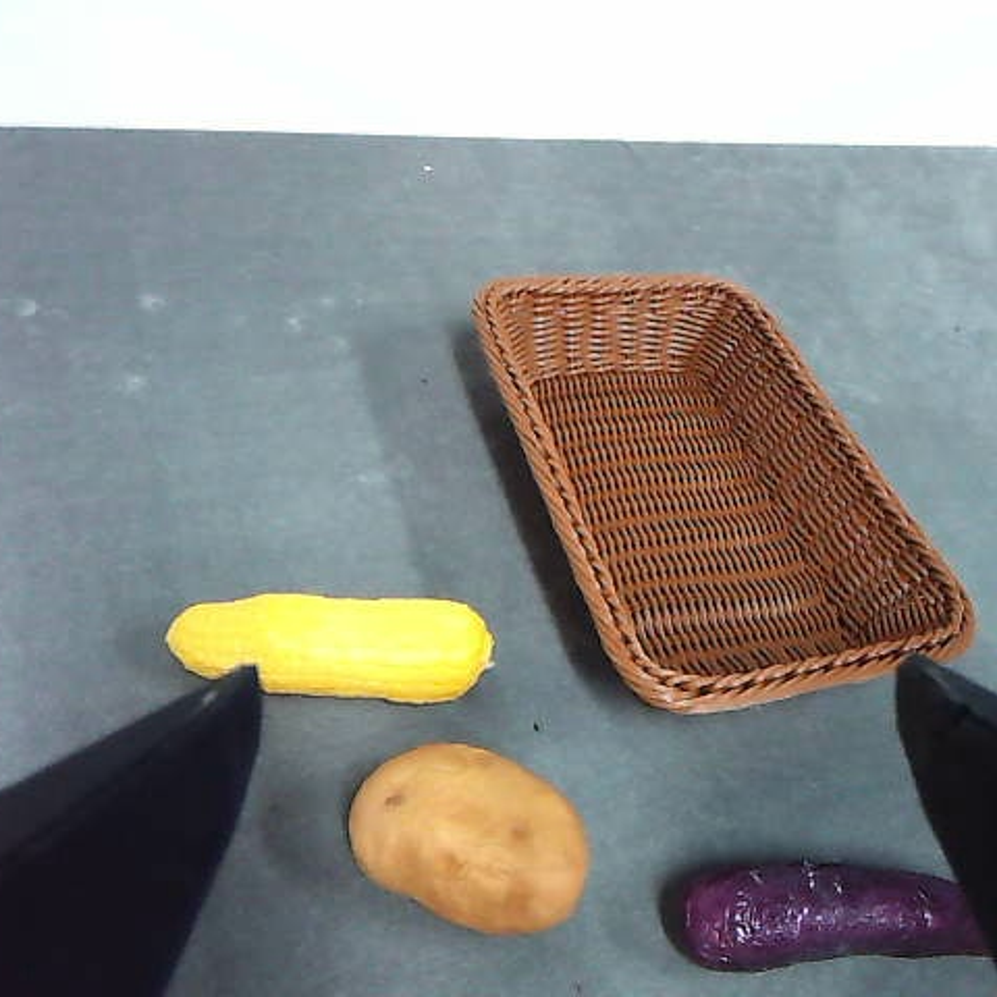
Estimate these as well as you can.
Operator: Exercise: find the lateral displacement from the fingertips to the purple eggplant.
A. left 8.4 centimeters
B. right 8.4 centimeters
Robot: B
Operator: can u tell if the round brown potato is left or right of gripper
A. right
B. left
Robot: B
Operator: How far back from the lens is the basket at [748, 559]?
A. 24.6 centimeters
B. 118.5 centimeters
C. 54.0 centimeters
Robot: C
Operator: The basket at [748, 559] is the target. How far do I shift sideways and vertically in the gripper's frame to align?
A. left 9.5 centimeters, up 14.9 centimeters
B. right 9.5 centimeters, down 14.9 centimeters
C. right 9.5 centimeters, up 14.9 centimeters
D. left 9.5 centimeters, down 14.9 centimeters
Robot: B
